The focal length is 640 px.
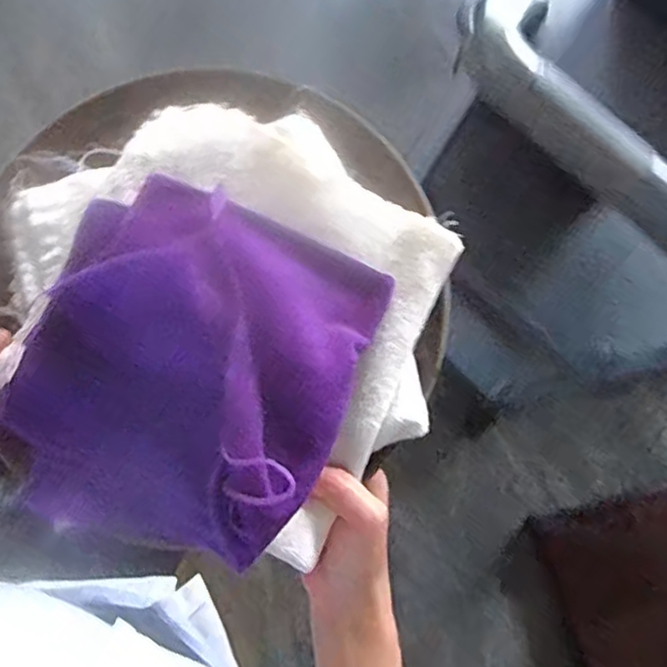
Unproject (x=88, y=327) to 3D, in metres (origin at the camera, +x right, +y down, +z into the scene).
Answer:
(-0.157, -0.004, 0.393)

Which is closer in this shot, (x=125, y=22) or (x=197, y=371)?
(x=197, y=371)

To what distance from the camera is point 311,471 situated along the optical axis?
1.218 feet

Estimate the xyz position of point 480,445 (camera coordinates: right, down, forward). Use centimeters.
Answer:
(31.9, 24.3, 149.9)

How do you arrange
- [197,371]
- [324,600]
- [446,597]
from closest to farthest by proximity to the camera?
1. [197,371]
2. [324,600]
3. [446,597]

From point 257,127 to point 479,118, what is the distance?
0.787 metres

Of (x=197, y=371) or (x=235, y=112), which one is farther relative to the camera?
(x=235, y=112)

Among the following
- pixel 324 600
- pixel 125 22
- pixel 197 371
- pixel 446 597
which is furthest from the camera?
pixel 125 22

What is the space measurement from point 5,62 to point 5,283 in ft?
4.715

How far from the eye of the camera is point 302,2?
1691mm

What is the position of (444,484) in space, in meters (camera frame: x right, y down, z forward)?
(0.240, 0.332, 1.502)

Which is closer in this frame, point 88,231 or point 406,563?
point 88,231

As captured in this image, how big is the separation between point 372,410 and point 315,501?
6.7 cm

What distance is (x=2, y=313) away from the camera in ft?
1.459

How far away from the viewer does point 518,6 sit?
1.823 feet

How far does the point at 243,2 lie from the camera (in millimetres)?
1702

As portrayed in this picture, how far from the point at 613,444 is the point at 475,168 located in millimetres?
717

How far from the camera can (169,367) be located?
39.1 centimetres

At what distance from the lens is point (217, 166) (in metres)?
0.446

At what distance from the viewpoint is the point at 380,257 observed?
17.35 inches

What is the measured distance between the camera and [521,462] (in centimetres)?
151.3

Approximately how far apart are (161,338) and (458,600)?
4.227 feet

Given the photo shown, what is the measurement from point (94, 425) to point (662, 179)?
453mm
